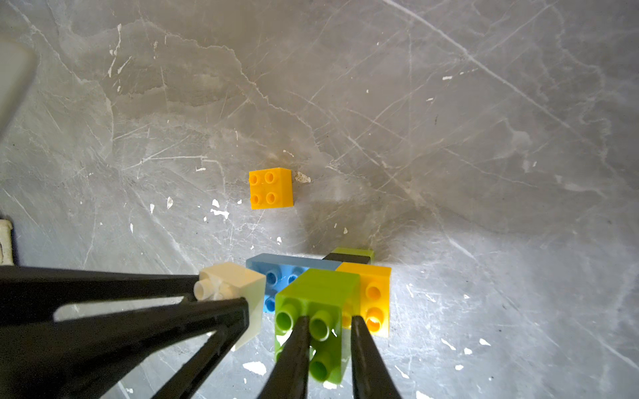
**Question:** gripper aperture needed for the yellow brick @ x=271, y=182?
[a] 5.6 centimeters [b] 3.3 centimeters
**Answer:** [b] 3.3 centimeters

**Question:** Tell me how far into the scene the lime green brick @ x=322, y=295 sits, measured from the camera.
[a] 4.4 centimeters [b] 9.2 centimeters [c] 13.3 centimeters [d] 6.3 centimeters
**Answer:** [b] 9.2 centimeters

